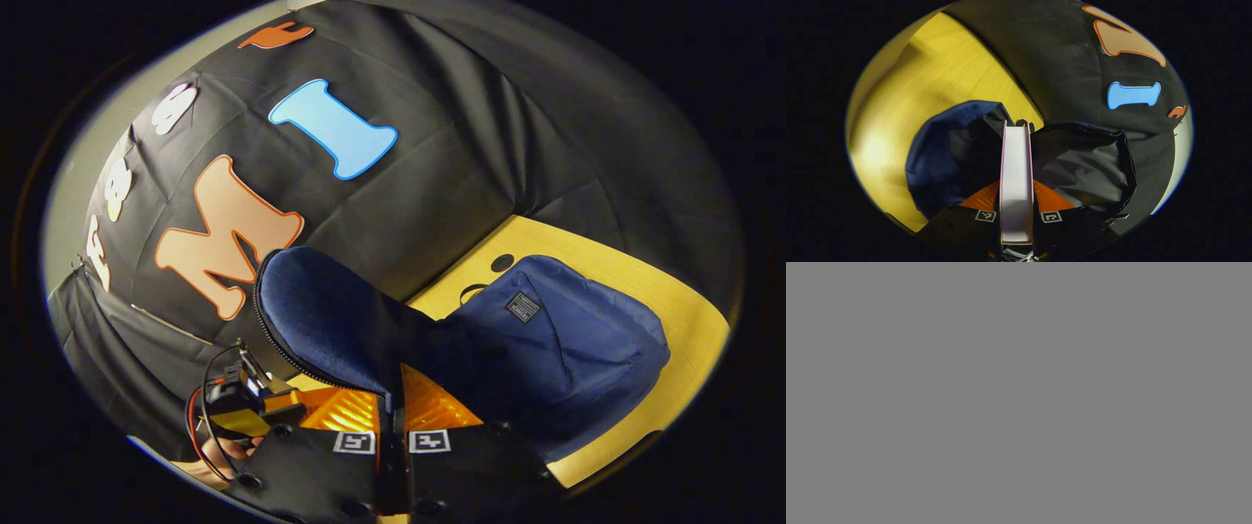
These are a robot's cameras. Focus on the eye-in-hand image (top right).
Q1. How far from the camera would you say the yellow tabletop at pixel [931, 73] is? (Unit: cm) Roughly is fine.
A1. 17 cm

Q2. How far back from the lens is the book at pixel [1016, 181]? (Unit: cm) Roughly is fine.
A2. 10 cm

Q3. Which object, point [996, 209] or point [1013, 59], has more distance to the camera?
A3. point [1013, 59]

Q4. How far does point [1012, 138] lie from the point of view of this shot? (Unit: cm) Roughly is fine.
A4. 15 cm

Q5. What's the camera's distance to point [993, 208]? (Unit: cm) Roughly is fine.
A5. 7 cm

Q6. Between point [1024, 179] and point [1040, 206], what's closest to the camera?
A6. point [1040, 206]

